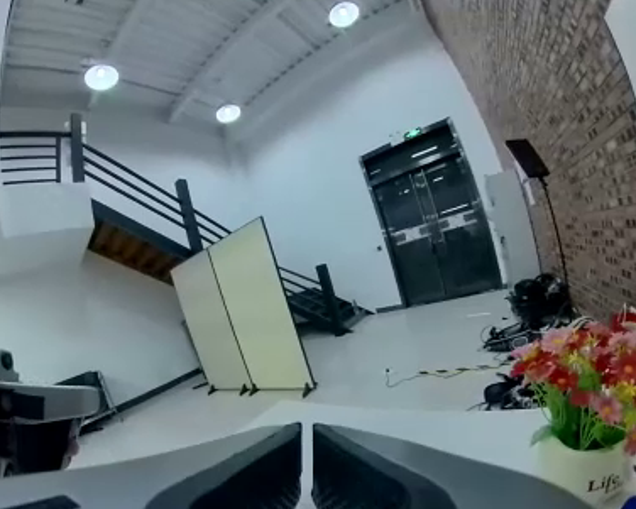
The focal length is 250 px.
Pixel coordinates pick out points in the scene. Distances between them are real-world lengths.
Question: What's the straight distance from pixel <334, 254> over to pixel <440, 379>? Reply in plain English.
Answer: Around 4.01 m, point to point.

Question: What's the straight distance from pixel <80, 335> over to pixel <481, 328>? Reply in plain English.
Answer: Around 5.58 m, point to point.

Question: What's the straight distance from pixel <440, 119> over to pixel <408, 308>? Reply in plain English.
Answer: Around 3.72 m, point to point.

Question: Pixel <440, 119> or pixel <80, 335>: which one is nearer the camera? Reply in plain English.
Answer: That's pixel <80, 335>.

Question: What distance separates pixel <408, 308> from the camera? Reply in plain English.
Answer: I'd say 4.87 m.

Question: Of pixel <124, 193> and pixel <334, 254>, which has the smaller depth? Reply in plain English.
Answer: Pixel <124, 193> sits closer.

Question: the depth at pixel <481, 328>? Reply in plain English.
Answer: 2.66 m, roughly.

